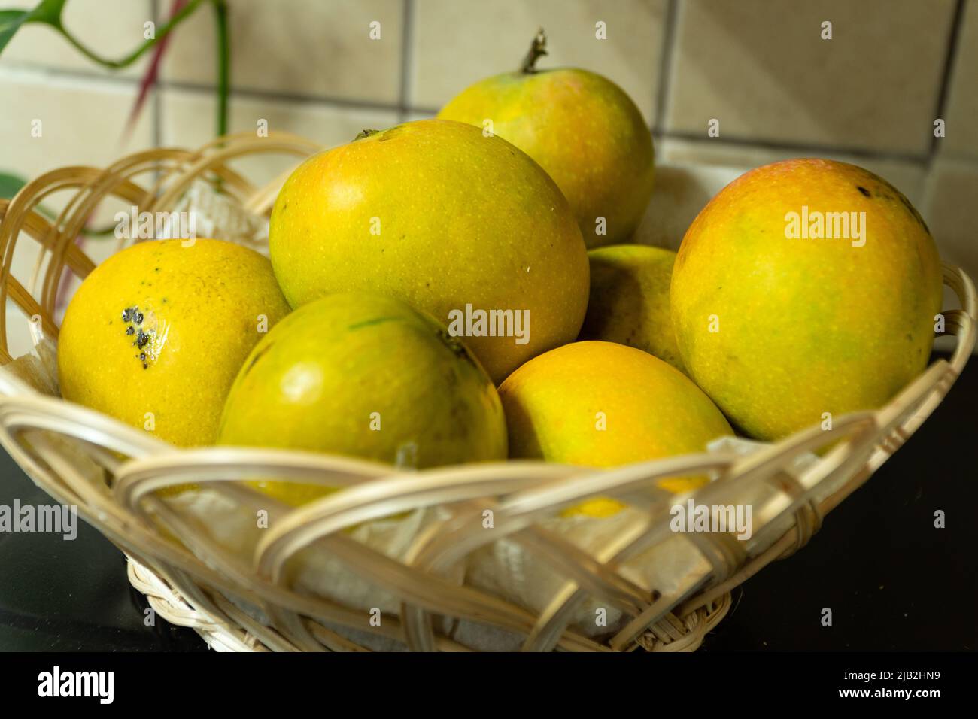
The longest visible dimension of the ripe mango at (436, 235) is 4 in.
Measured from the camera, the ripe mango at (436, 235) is 16 in away.
